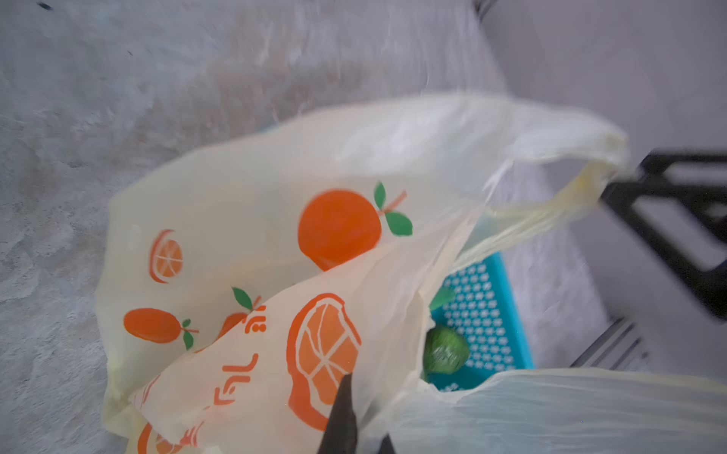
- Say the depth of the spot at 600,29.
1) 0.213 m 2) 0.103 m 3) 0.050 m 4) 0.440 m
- 4
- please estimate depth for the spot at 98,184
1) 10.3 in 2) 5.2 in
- 1
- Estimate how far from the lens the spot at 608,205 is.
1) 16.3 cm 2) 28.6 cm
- 1
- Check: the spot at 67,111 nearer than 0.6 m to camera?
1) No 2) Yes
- 2
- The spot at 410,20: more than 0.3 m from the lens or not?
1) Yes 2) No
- 1
